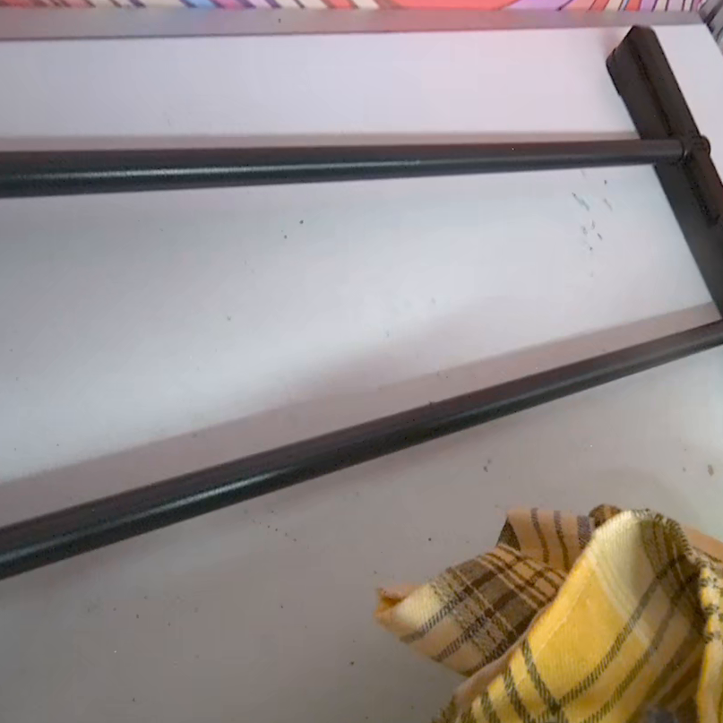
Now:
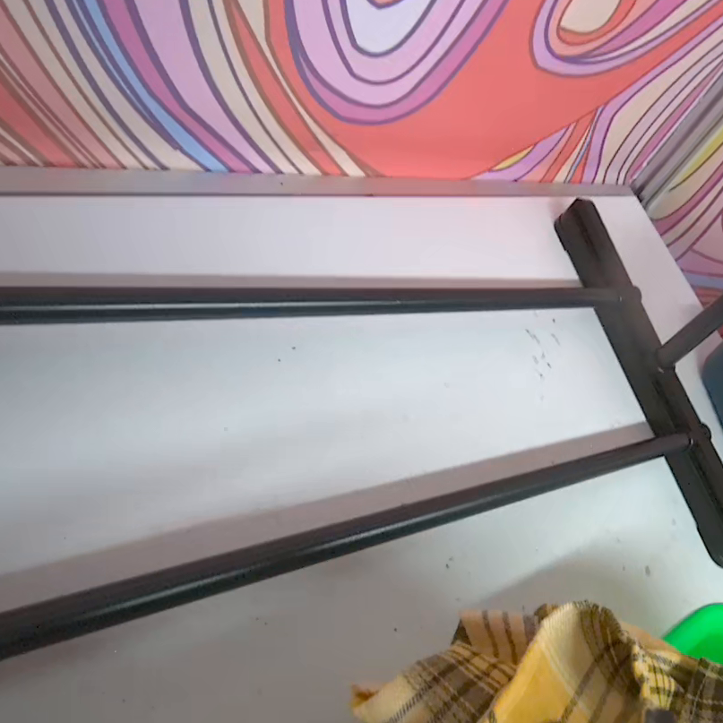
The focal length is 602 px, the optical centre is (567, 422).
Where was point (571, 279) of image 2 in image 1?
[626, 129]
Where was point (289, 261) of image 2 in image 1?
[292, 115]
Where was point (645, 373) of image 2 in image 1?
[713, 242]
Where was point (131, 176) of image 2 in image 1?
[100, 14]
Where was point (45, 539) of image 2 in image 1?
[35, 446]
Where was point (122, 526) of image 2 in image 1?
[119, 430]
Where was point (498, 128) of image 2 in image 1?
out of view
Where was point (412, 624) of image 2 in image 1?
[448, 532]
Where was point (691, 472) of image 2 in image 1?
out of view
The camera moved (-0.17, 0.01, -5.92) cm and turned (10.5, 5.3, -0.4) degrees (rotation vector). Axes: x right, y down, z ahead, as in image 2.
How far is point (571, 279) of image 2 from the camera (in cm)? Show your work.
Match in image 1: (626, 129)
Lens distortion: small, but non-square pixels can throw off triangulation
Depth ≈ 64.0 cm
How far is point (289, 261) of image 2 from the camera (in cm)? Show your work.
Match in image 1: (292, 115)
Lens distortion: small, but non-square pixels can throw off triangulation
Depth ≈ 44.9 cm
